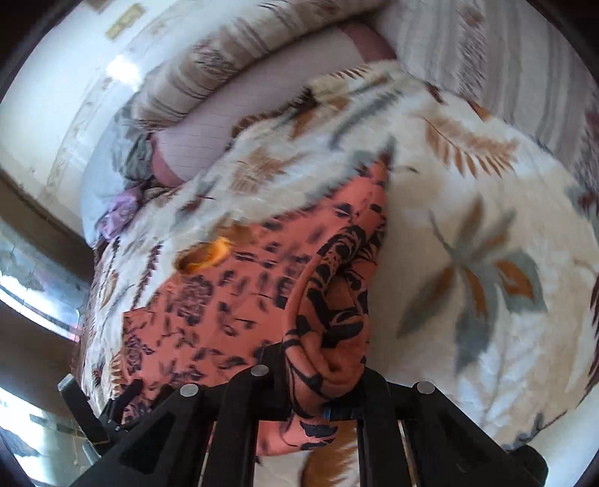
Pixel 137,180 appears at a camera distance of 58 cm.
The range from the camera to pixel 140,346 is 28 cm.
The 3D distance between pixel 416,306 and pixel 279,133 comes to 44 cm.
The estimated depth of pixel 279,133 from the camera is 44 cm.
